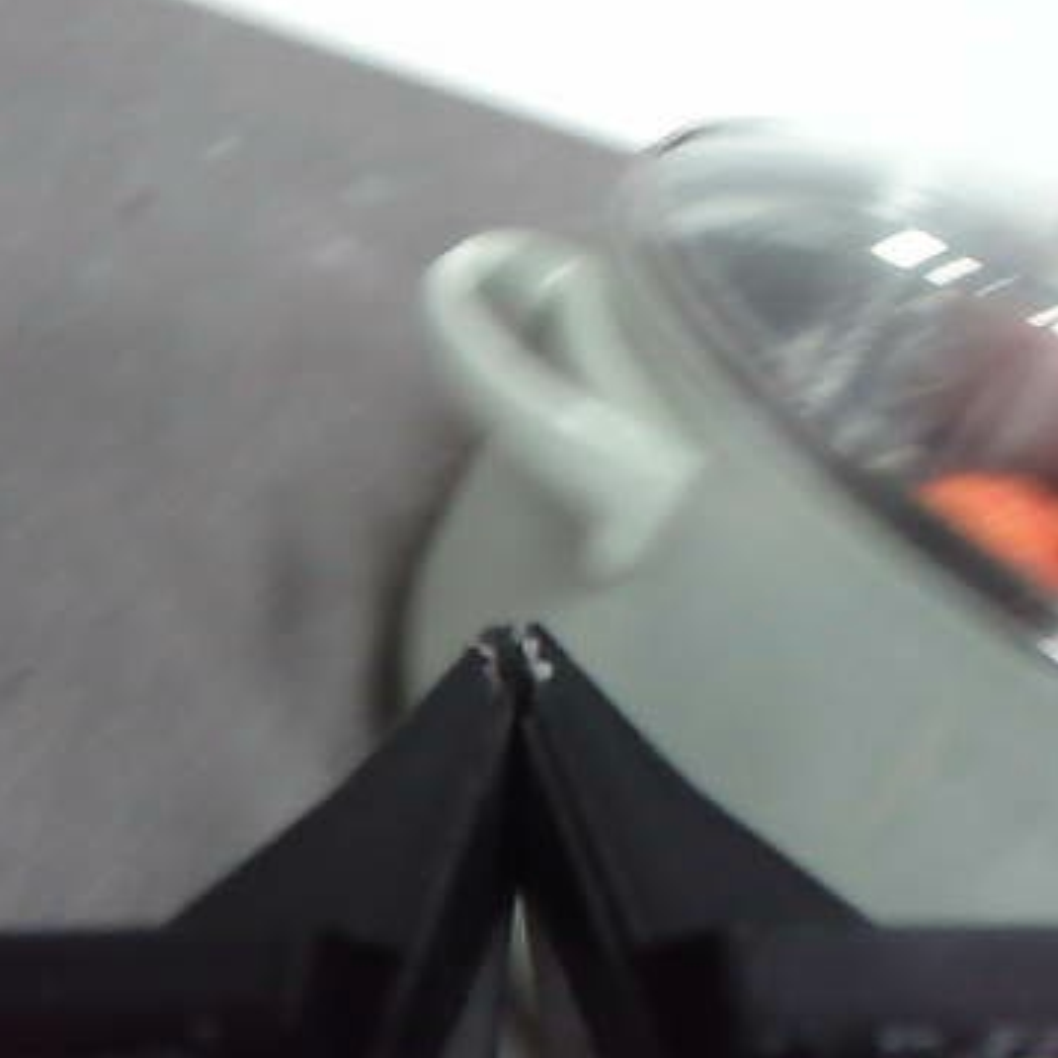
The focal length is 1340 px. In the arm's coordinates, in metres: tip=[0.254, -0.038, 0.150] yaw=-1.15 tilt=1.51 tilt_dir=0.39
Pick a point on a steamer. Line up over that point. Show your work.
Steamer: at (789, 665)
Where the gripper would land: below the picture
Error right in the picture ≈ 0.057 m
Error up in the picture ≈ 0.063 m
Picture right, in the arm's axes = (cos(yaw), sin(yaw)) = (cos(-1.15), sin(-1.15)) = (0.408, -0.913)
Picture up, in the arm's axes = (-sin(yaw), cos(yaw)) = (0.913, 0.408)
Move = error right × picture right + error up × picture up = 0.057 × (0.408, -0.913) + 0.063 × (0.913, 0.408) = (0.081, -0.026) m
Target = tip + move = (0.254, -0.038) + (0.081, -0.026) = (0.335, -0.064) m
Distance to move = √(0.081² + (-0.026)²) = 0.085 m
Lined up before the move (within 0.02 m)? 0.085 ≥ 0.02, so no
